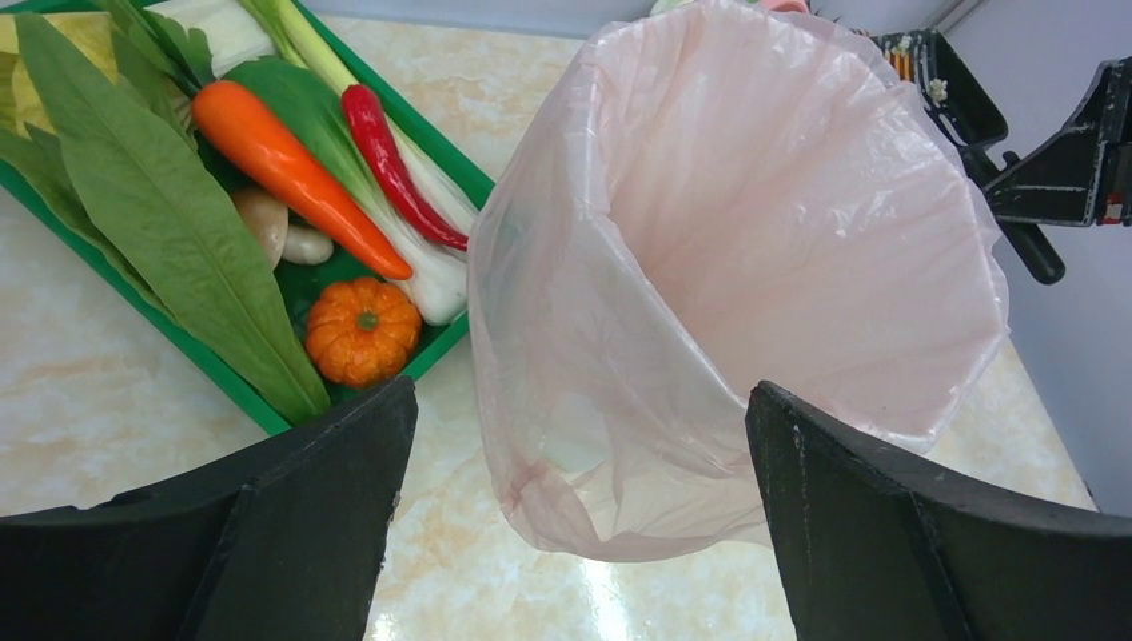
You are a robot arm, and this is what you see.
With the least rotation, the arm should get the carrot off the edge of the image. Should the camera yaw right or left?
right
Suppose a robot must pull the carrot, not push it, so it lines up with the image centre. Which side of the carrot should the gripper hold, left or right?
right
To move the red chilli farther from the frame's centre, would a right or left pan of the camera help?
right
